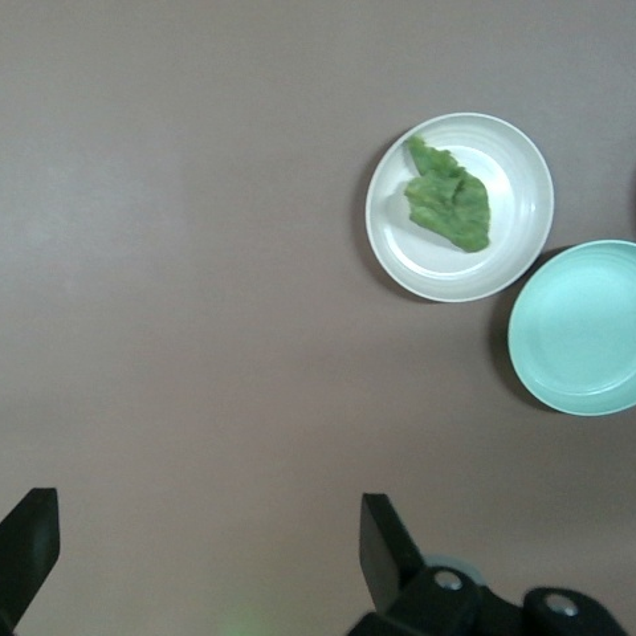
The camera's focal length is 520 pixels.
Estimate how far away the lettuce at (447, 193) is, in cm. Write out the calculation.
Actual size: about 8.0 cm
Endpoints: (427, 229), (463, 166)
Size in pixels = sqrt((463 - 427)^2 + (229 - 166)^2) = 73 px
Distance = focal length * actual size / size in pixels = 520 * 8.0 / 73 = 57.0 cm
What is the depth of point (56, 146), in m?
0.569
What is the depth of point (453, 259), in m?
0.569
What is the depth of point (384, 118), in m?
0.556
